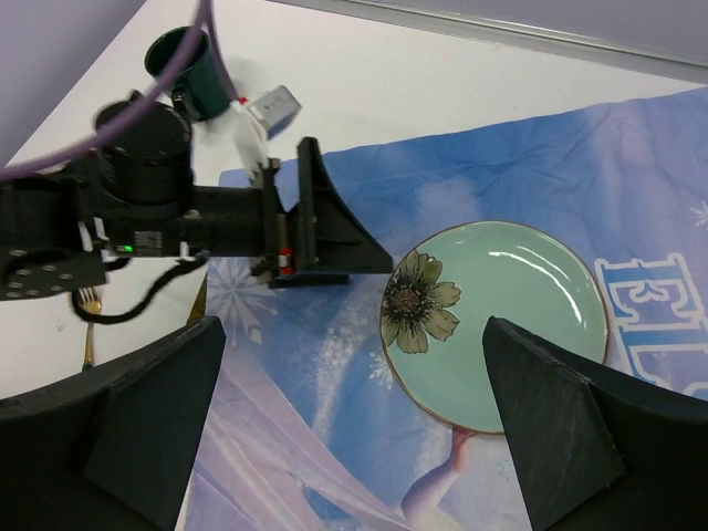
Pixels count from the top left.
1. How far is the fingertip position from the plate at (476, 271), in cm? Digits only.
30.4
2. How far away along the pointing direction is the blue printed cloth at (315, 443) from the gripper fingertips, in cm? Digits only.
5.4
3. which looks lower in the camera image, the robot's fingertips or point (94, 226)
the robot's fingertips
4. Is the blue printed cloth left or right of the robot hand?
left
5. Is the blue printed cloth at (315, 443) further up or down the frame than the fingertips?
down
